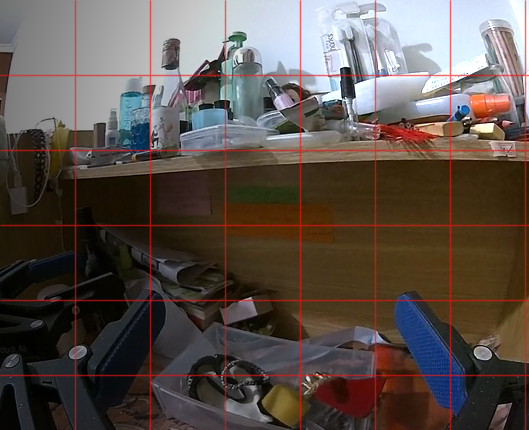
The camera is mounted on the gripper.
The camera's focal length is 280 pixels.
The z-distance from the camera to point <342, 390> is ten inches.
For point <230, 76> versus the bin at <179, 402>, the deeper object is point <230, 76>.
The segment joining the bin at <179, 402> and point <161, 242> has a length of fifteen inches.
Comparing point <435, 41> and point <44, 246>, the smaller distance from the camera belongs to point <435, 41>.
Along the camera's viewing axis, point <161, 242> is twenty-three inches out.
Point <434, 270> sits fifteen inches from the camera.
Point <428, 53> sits thirteen inches from the camera.
